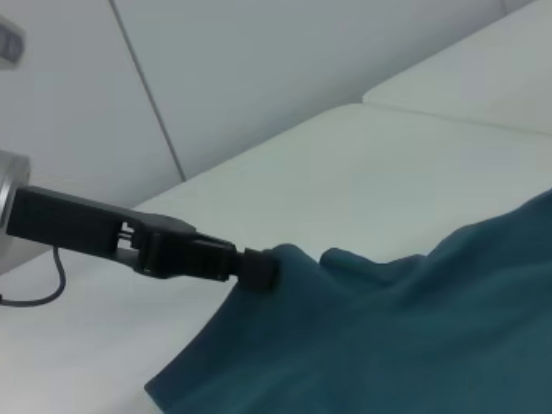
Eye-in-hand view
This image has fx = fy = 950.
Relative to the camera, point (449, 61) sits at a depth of 90.1 cm.
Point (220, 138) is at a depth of 92.9 cm.
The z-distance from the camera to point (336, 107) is 89.8 cm.
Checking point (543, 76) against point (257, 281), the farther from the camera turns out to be point (543, 76).
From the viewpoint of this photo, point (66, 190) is 88.4 cm away.
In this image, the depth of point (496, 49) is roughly 87.9 cm.
